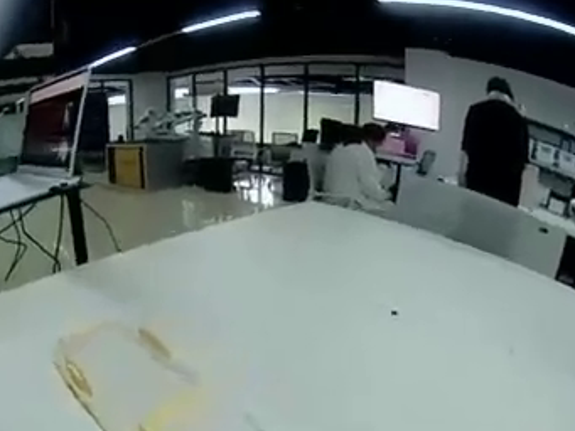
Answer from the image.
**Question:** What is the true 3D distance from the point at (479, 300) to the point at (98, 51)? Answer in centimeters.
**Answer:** 637.0 cm

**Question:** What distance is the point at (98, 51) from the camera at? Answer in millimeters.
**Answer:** 5028 mm

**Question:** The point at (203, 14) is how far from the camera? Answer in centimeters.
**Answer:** 437.2 cm

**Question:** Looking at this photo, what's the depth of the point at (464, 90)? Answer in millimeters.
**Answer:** 4250 mm

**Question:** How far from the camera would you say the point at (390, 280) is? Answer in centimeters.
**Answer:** 65.9 cm

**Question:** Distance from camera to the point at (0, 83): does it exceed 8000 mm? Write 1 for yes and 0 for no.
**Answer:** 0

